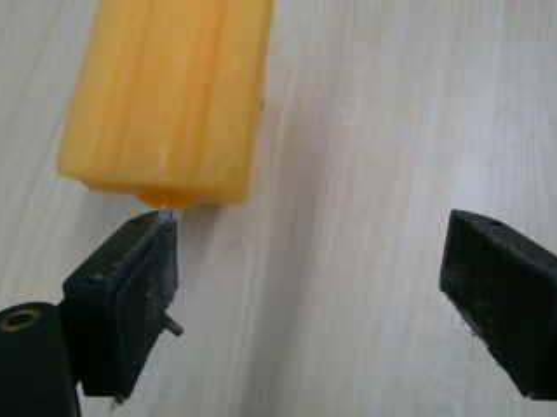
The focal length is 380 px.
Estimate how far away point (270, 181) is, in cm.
22.1
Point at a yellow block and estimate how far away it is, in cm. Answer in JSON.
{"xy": [164, 112], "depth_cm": 14.2}
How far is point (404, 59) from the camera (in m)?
0.23
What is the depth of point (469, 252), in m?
0.09
